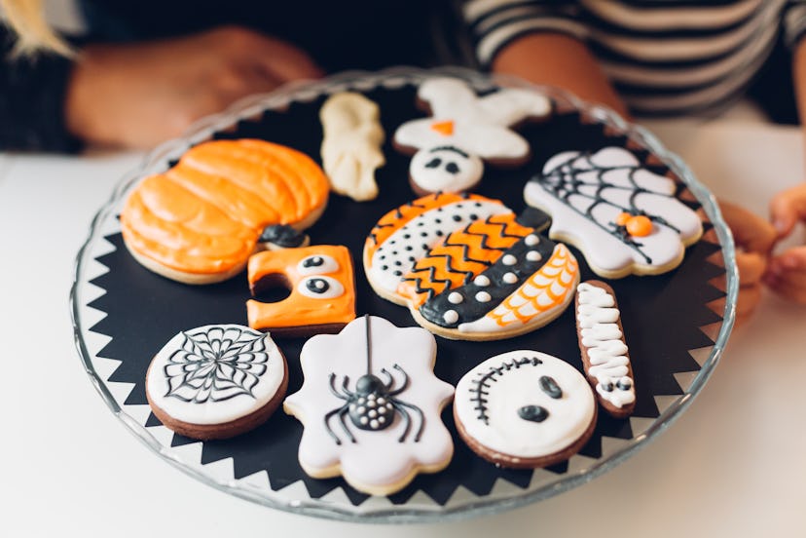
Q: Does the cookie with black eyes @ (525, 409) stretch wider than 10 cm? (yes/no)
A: no
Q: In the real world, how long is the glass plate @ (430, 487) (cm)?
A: 30.7 cm
